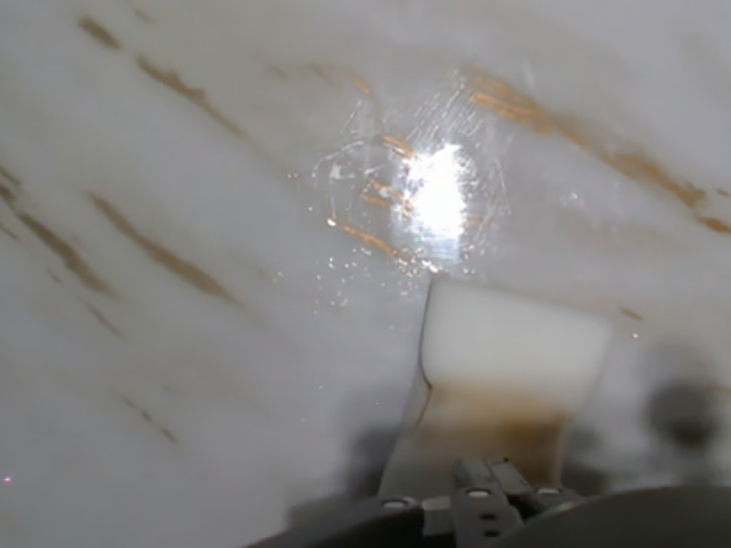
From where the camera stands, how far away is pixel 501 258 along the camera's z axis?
12.60 inches

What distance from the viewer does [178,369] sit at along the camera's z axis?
12.77 inches

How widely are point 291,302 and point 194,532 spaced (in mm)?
101

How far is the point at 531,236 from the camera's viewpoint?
320 mm

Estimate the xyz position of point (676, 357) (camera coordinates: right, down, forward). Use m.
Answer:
(0.121, 0.033, 0.316)

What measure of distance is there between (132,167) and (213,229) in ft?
0.139

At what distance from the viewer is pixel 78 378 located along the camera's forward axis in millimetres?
326

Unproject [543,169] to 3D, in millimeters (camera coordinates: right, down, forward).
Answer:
(71, -41, 320)

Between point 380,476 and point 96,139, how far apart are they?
0.588 ft

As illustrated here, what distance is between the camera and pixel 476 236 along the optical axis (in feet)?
1.052

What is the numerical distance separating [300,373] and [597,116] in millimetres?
156

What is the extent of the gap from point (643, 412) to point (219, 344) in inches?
6.70

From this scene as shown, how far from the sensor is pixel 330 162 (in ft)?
1.064

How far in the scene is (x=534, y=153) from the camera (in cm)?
32.1

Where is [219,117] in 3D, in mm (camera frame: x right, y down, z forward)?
(-60, -63, 327)

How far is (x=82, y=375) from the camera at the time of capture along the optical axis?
12.83 inches

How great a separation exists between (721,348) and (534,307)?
0.073 meters

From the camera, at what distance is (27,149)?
1.082ft
